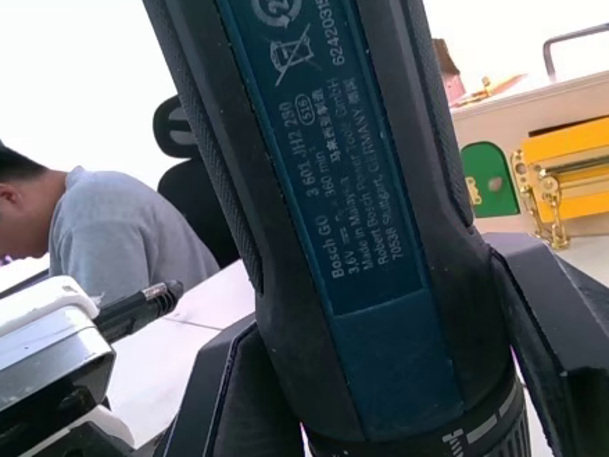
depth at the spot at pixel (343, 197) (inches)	2.6
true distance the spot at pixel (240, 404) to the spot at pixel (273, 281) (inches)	0.7
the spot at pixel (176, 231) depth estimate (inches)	40.2
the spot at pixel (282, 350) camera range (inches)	3.0
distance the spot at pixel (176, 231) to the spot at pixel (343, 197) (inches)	38.8
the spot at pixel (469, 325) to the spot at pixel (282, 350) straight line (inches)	1.0
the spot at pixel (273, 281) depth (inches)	2.8
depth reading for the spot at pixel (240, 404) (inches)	2.8
